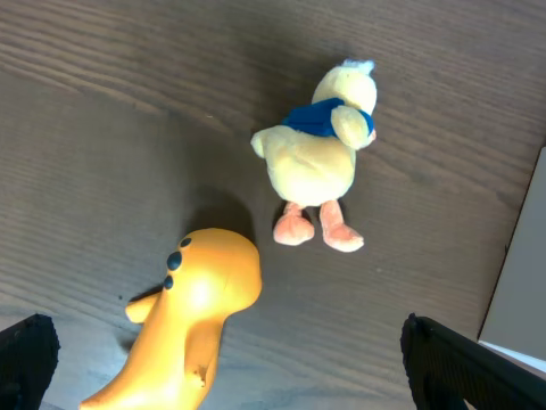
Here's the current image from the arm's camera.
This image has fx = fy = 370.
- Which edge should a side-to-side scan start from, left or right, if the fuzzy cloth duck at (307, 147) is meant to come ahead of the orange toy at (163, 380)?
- Right.
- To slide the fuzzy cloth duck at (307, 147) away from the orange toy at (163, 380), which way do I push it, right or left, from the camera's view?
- Right.
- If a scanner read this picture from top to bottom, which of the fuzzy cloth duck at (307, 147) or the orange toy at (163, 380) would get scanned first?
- The fuzzy cloth duck.
